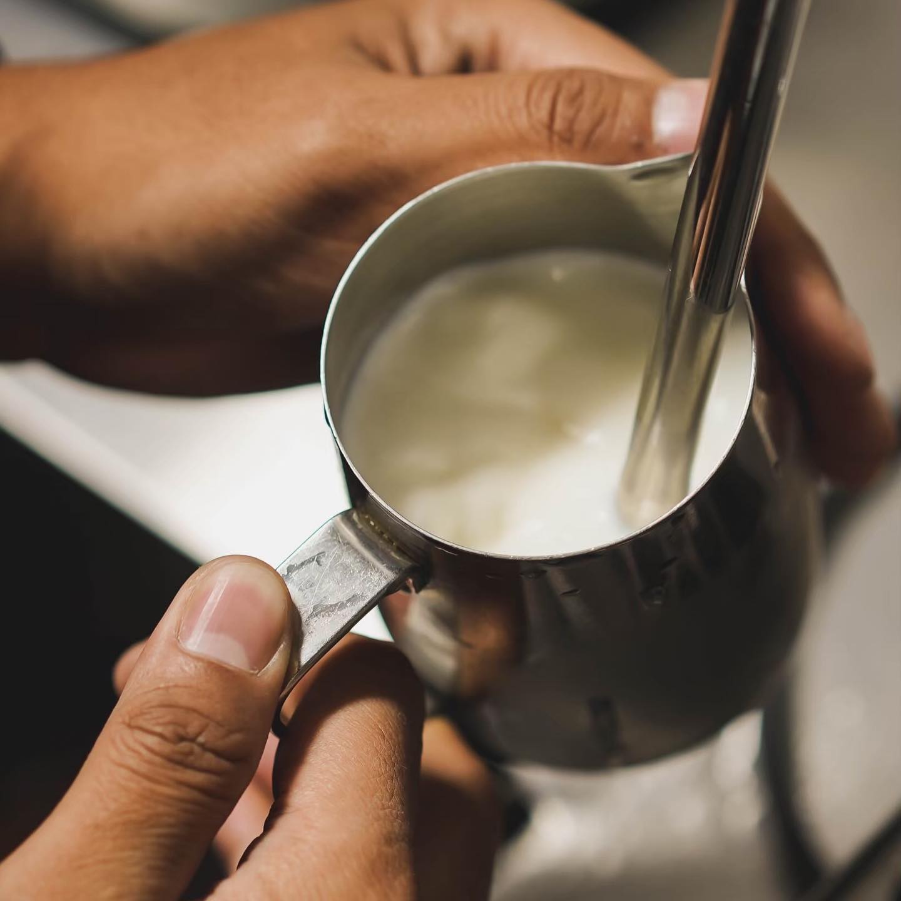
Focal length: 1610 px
Is the stainless steel milk pitcher at (585,607) more than 8 inches in width?
=> No
